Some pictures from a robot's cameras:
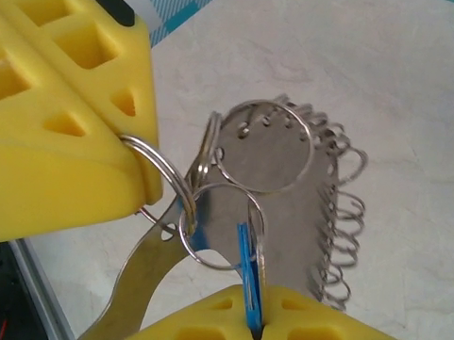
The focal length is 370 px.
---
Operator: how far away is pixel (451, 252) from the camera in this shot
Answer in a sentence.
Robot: The scene depth at pixel (451, 252) is 364 millimetres.
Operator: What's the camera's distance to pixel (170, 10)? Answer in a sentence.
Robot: Pixel (170, 10) lies at roughly 777 millimetres from the camera.
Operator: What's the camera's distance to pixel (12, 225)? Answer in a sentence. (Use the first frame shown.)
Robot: Pixel (12, 225) has a depth from the camera of 70 millimetres.
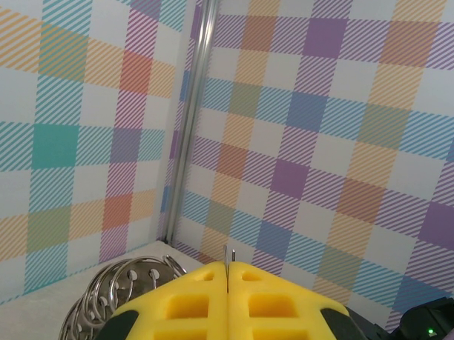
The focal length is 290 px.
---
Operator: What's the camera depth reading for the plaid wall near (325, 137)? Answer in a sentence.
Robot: Looking through the camera, the plaid wall near (325, 137) is about 705 millimetres away.
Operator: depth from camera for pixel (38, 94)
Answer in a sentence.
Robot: The distance between the lens and pixel (38, 94) is 516 millimetres.
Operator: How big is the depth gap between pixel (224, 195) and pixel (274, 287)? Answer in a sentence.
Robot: The depth of pixel (224, 195) exceeds that of pixel (274, 287) by 790 millimetres.
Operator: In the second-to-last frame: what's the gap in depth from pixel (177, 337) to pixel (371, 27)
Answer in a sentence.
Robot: The offset in depth of pixel (371, 27) relative to pixel (177, 337) is 492 millimetres.
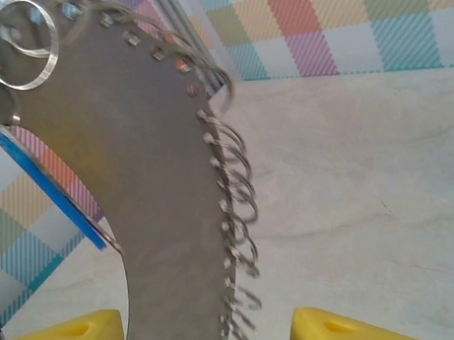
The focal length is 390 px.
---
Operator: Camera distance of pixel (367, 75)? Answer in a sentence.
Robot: Pixel (367, 75) is at a depth of 659 millimetres.
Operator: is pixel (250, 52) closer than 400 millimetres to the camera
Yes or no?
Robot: no
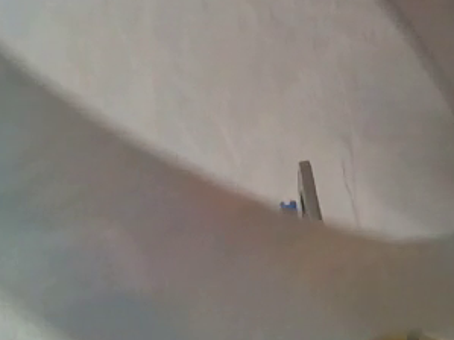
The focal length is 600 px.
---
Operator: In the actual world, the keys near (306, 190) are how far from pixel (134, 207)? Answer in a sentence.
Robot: The straight-line distance between the keys near (306, 190) and pixel (134, 207) is 44 millimetres.
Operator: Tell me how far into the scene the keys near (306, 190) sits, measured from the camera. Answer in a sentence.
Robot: In this image, the depth of the keys near (306, 190) is roughly 140 millimetres.
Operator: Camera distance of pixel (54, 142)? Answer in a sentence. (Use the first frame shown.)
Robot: From where the picture was taken, pixel (54, 142) is about 64 millimetres away.
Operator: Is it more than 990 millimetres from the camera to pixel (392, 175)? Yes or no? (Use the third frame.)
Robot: no
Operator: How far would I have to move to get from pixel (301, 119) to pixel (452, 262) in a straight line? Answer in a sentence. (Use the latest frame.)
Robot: A straight line from pixel (301, 119) to pixel (452, 262) would be 46 millimetres long.
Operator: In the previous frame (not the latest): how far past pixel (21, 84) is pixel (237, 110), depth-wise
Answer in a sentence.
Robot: Relative to the camera, pixel (237, 110) is deeper than pixel (21, 84) by 710 millimetres.
